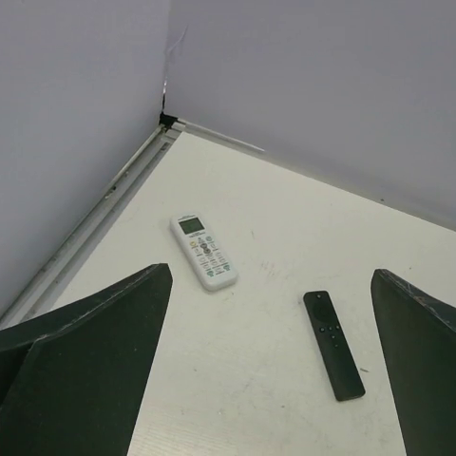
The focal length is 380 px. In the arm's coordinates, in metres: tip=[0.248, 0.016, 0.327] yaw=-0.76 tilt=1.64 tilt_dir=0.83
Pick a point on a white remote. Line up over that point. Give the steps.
White remote: pixel (215, 271)
Going straight down, the gripper lands at: (188, 455)
Gap right in the image ~ -0.006 m (measured in the arm's xy plane; from this camera angle, the point appears right of the landing spot)
Gap up in the image ~ 0.217 m
Image right, in the arm's axes = (cos(yaw), sin(yaw)) = (cos(-0.76), sin(-0.76)) = (0.725, -0.689)
Image up, in the arm's axes = (-sin(yaw), cos(yaw)) = (0.689, 0.725)
Move = gap right * image right + gap up * image up = -0.006 * (0.725, -0.689) + 0.217 * (0.689, 0.725) = (0.145, 0.161) m
Target = tip + move = (0.248, 0.016) + (0.145, 0.161) = (0.393, 0.177) m
Distance to move = sqrt(0.145**2 + 0.161**2) = 0.217 m
Lined up before the move (within 0.02 m)? 0.217 >= 0.02, so no
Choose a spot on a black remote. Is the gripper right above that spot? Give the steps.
Black remote: pixel (344, 375)
Going straight down, the gripper lands at: (188, 455)
Gap right in the image ~ 0.173 m
Gap up in the image ~ 0.098 m
Image right, in the arm's axes = (cos(yaw), sin(yaw)) = (cos(-0.76), sin(-0.76)) = (0.725, -0.689)
Image up, in the arm's axes = (-sin(yaw), cos(yaw)) = (0.689, 0.725)
Move = gap right * image right + gap up * image up = 0.173 * (0.725, -0.689) + 0.098 * (0.689, 0.725) = (0.193, -0.048) m
Target = tip + move = (0.248, 0.016) + (0.193, -0.048) = (0.441, -0.032) m
Distance to move = sqrt(0.193**2 + (-0.048)**2) = 0.199 m
Lined up (within 0.02 m)? 0.199 >= 0.02, so no
